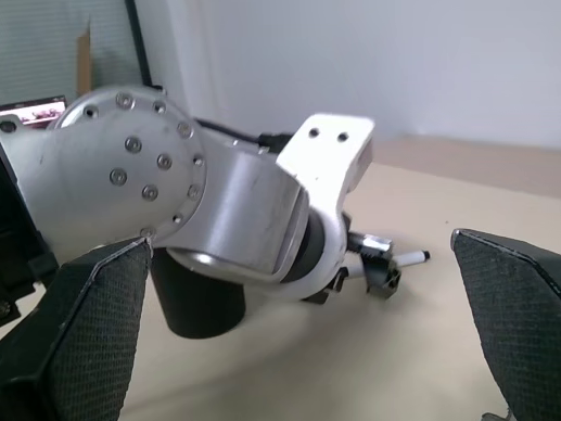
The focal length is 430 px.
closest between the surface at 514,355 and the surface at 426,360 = the surface at 514,355
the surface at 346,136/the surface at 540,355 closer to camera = the surface at 540,355
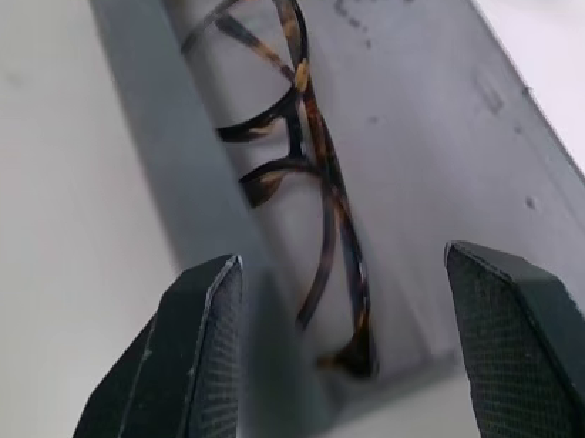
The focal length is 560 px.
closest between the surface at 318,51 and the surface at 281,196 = the surface at 281,196
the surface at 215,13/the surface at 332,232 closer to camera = the surface at 332,232
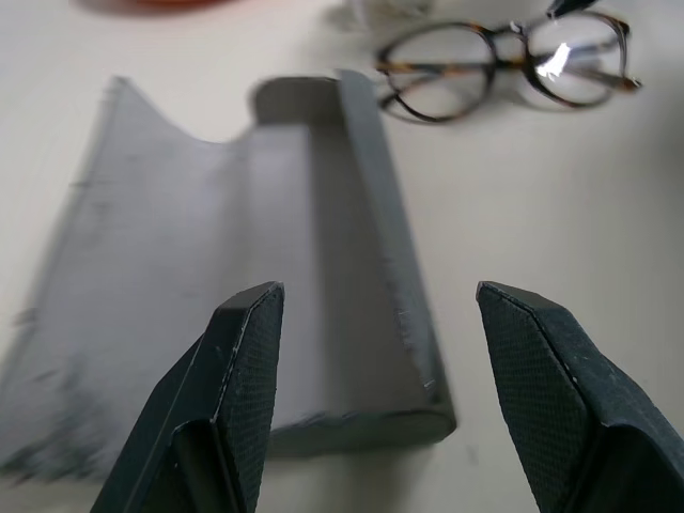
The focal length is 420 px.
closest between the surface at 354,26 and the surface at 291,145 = the surface at 291,145
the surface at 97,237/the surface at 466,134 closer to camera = the surface at 97,237
